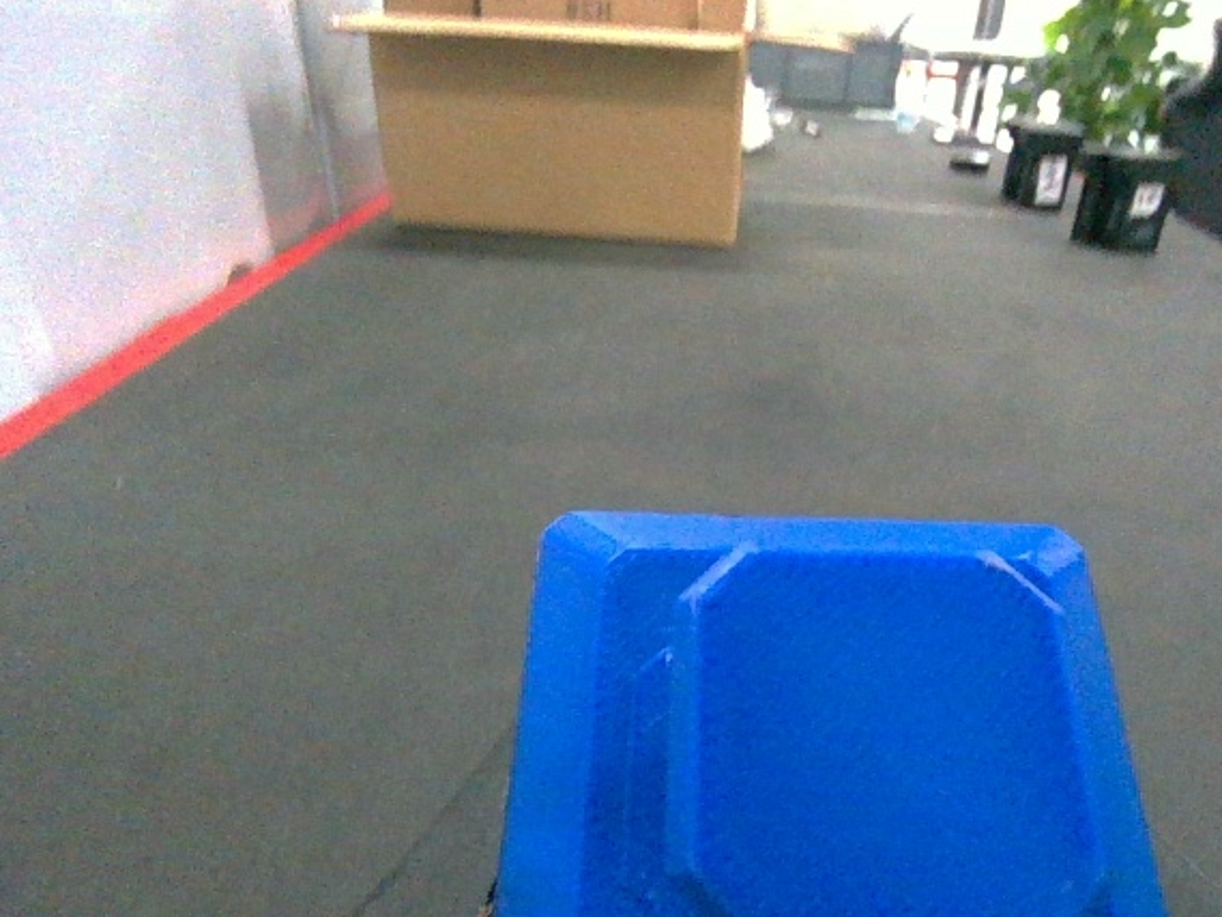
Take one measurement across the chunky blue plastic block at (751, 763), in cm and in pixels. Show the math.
Real size: about 4.6 cm
Opposite edges: (516, 763), (1128, 763)
Size in the image = 1128 - 516 = 612 px
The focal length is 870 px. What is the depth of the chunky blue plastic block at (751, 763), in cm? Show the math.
Depth = focal length * real size / size in the image = 870 * 4.6 / 612 = 6.5 cm
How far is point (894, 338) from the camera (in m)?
0.878
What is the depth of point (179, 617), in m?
0.446
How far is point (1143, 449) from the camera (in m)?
0.682
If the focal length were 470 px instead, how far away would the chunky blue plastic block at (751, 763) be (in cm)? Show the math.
Depth = focal length * real size / size in the image = 470 * 4.6 / 612 = 3.5 cm
